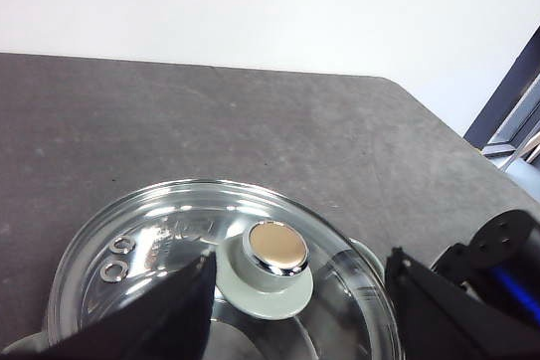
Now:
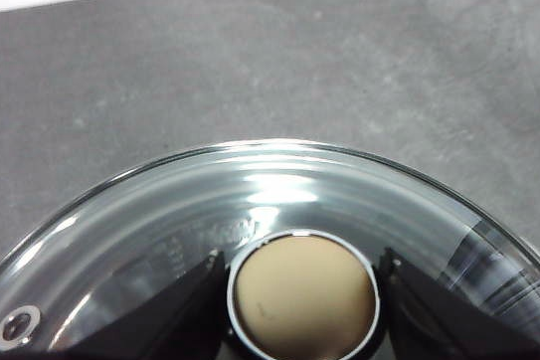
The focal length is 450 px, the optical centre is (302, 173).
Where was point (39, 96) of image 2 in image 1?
[0, 126]
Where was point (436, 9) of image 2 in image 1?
[317, 117]
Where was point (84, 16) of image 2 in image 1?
[39, 69]
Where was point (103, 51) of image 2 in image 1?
[57, 100]
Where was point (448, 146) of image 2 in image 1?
[321, 209]
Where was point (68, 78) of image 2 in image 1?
[26, 116]
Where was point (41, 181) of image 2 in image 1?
[5, 192]
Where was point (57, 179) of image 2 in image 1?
[20, 192]
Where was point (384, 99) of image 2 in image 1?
[279, 172]
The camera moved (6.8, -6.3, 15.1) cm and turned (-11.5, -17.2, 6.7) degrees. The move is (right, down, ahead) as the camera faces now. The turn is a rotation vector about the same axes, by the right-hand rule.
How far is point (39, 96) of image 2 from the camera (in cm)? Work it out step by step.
In image 1: (0, 126)
Lens distortion: small
Corrected for the turn = (0, 126) rotated by (11.5, 17.2, -6.7) degrees = (153, 69)
Disparity in x = 153 - 39 = 114 px
Pixels from centre = 153 - 302 = -149 px
Depth = (focal length * move right - pixels from centre * move ahead) / disparity = (450 * 6.8 - (-149) * 15.1) / 114 = (3060 - (-2249.9)) / 114 = 5309.9 / 114 = 46.6 cm
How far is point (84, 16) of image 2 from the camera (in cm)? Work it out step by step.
In image 1: (39, 69)
Lens distortion: small
Corrected for the turn = (39, 69) rotated by (11.5, 17.2, -6.7) degrees = (173, 10)
Disparity in x = 173 - 84 = 89 px
Pixels from centre = 173 - 302 = -129 px
Depth = (focal length * move right - pixels from centre * move ahead) / disparity = (450 * 6.8 - (-129) * 15.1) / 89 = (3060 - (-1947.9)) / 89 = 5007.9 / 89 = 56.3 cm
